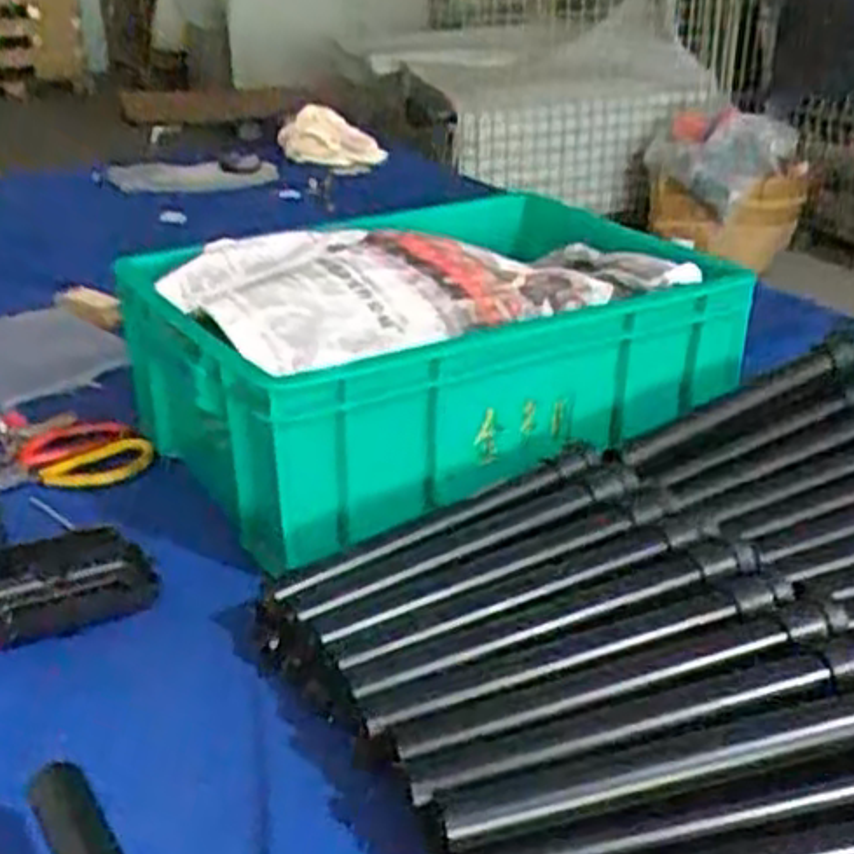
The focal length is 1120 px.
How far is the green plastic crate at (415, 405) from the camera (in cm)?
83.7
